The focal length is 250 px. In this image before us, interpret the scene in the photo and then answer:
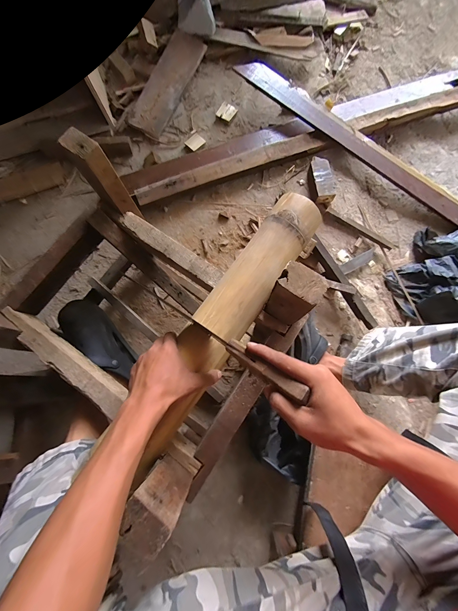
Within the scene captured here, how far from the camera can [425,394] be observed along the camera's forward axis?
49.3cm

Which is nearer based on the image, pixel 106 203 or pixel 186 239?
pixel 106 203

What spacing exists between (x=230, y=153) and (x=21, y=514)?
3.225 feet

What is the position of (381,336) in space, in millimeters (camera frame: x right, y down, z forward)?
(359, 73, 596)

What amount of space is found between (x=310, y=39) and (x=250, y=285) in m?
1.056

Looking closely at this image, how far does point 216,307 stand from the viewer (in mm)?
416

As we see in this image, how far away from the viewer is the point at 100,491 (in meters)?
0.230

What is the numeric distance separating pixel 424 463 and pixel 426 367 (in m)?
0.295

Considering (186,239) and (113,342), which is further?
(186,239)

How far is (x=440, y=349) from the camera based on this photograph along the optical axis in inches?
19.34

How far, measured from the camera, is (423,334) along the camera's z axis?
52.1cm

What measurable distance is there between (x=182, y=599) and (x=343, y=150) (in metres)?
1.094

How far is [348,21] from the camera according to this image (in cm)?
97.7

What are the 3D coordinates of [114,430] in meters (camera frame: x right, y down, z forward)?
(-0.132, 0.145, 0.293)

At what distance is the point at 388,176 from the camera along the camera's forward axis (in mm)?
814

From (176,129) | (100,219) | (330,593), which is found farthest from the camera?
(176,129)

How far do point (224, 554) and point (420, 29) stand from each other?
1.888 m

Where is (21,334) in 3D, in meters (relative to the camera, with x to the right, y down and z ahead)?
(-0.378, 0.052, 0.463)

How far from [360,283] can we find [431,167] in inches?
20.60

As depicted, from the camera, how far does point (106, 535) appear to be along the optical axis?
21.9cm

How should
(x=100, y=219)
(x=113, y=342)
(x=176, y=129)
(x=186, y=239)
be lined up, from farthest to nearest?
(x=176, y=129)
(x=186, y=239)
(x=113, y=342)
(x=100, y=219)

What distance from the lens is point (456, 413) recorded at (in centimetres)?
39.4
